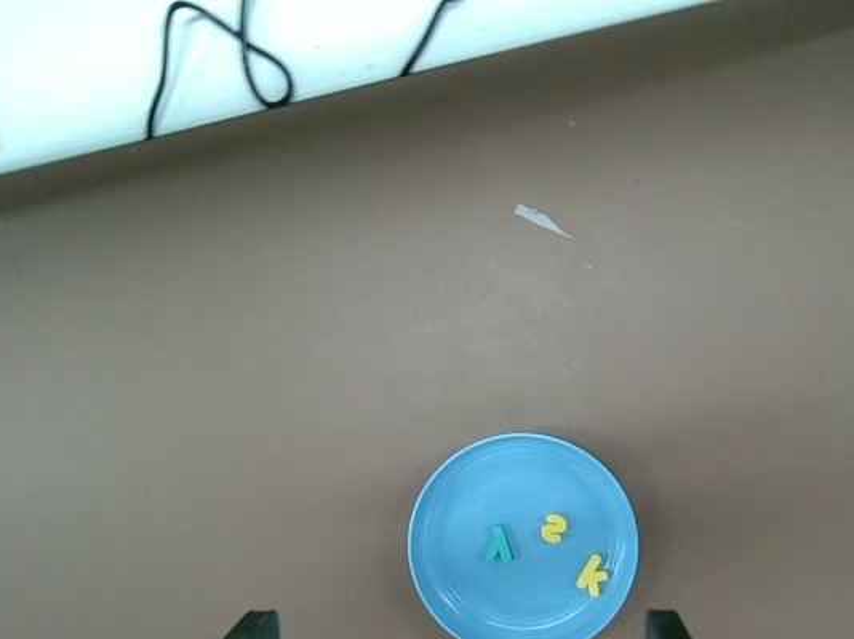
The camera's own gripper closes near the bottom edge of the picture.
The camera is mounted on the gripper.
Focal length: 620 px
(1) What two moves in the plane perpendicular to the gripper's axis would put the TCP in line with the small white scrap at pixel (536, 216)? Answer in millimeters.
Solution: right by 38 / up by 182
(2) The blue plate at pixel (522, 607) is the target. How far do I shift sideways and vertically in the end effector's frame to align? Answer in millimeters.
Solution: right by 26 / down by 165
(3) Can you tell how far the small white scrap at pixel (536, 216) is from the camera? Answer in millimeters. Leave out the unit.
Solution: 549
